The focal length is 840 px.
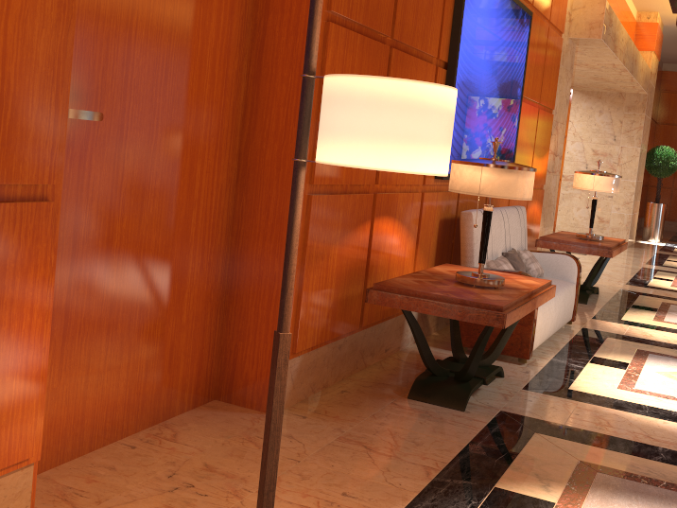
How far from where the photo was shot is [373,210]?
4627 millimetres

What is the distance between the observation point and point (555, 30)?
8401 millimetres

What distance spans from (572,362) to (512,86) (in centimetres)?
241

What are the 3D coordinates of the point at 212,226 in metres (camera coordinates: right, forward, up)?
(-0.58, 3.84, 0.13)

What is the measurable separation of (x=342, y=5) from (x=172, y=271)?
146 centimetres

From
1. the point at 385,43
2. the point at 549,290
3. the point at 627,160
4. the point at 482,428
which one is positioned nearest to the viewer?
the point at 482,428

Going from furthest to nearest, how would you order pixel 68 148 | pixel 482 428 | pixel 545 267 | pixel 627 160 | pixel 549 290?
pixel 627 160
pixel 545 267
pixel 549 290
pixel 482 428
pixel 68 148

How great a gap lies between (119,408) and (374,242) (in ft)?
5.90

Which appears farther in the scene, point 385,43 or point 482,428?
point 385,43

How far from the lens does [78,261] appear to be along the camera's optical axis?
3072 millimetres

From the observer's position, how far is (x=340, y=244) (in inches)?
168

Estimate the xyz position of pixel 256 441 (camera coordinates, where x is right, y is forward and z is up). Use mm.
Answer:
(-347, 3609, -793)

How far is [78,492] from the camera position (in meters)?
2.95

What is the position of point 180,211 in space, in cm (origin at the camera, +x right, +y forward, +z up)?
(-68, 359, 18)

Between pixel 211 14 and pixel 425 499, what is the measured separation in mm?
2173

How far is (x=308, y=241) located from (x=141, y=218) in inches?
34.1

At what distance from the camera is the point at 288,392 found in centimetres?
408

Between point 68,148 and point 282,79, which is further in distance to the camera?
point 282,79

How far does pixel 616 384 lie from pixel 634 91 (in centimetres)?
1038

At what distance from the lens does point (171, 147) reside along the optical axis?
3466 mm

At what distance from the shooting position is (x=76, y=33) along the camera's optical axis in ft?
9.41

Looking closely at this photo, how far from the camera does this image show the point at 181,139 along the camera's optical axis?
138 inches

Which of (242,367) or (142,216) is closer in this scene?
(142,216)
